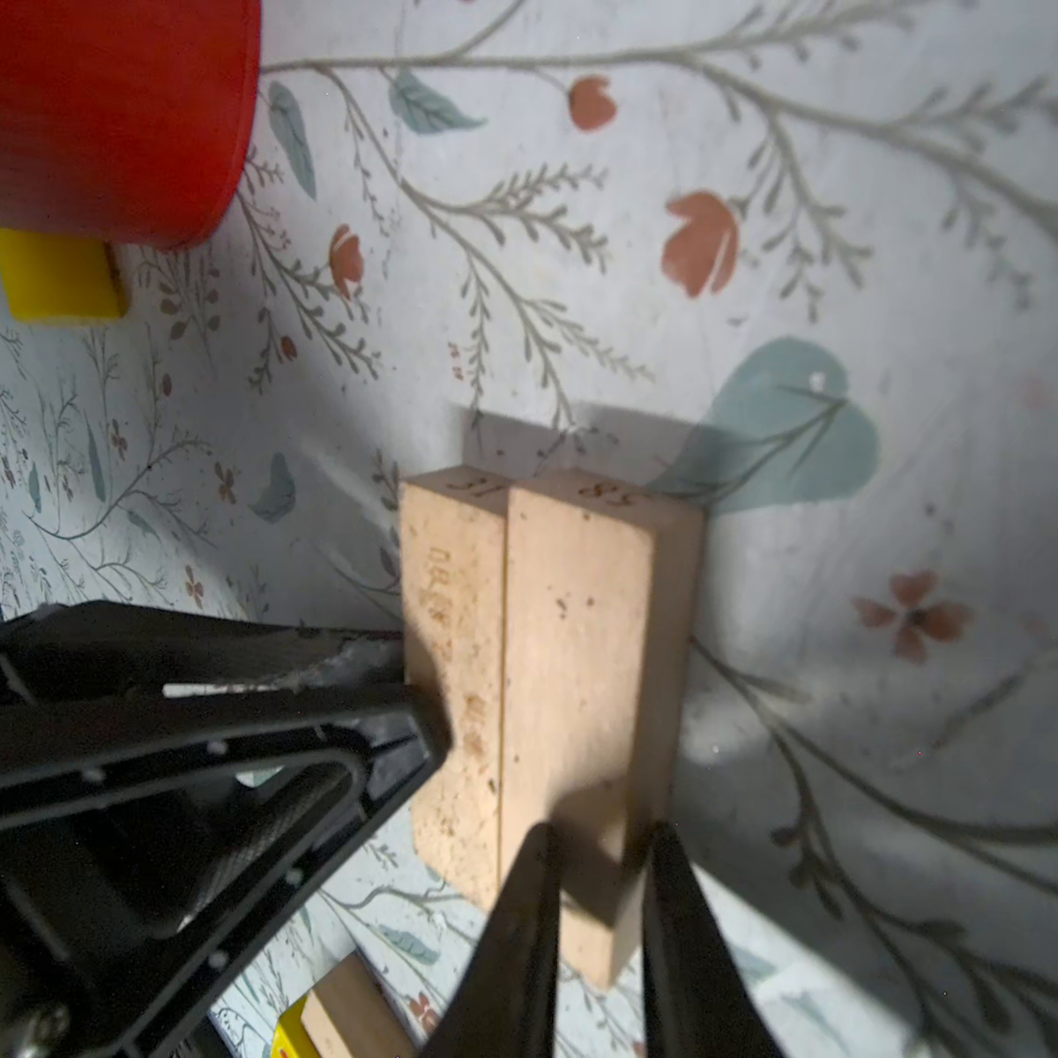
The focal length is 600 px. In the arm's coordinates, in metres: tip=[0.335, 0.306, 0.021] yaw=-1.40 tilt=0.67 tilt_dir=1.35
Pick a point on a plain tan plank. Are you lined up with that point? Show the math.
Plain tan plank: at (601, 560)
Where the gripper would land if lowered straight down: (596, 856)
Error right in the picture ≈ 0.004 m
Error up in the picture ≈ 0.048 m
Picture right, in the arm's axes = (cos(yaw), sin(yaw)) = (cos(-1.40), sin(-1.40)) = (0.170, -0.985)
Picture up, in the arm's axes = (-sin(yaw), cos(yaw)) = (0.985, 0.170)
Move = error right × picture right + error up × picture up = 0.004 × (0.170, -0.985) + 0.048 × (0.985, 0.170) = (0.048, 0.004) m
Target = tip + move = (0.335, 0.306) + (0.048, 0.004) = (0.383, 0.310) m
Distance to move = √(0.048² + 0.004²) = 0.048 m
Lined up (within 0.02 m)? 0.048 ≥ 0.02, so no
